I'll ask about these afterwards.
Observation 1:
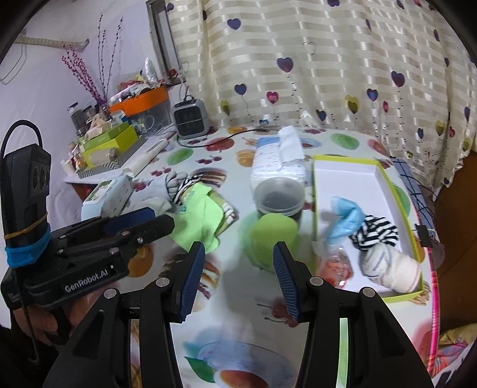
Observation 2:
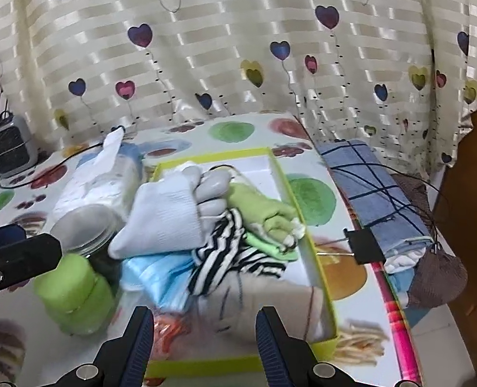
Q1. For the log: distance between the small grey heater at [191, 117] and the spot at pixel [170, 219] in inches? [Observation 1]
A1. 19.7in

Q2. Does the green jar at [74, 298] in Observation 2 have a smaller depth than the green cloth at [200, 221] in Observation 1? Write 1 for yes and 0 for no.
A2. 1

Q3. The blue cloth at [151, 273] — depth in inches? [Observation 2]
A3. 7.6in

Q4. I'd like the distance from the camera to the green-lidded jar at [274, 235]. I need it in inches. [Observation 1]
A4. 7.5in

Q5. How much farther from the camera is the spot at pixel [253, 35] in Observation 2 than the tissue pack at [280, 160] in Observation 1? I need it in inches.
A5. 14.0in

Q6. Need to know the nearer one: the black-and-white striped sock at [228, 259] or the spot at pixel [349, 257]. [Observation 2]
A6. the black-and-white striped sock at [228, 259]

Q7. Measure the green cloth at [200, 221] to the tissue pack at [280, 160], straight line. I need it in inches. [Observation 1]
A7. 5.9in

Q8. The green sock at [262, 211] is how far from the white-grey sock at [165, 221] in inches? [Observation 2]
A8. 3.1in

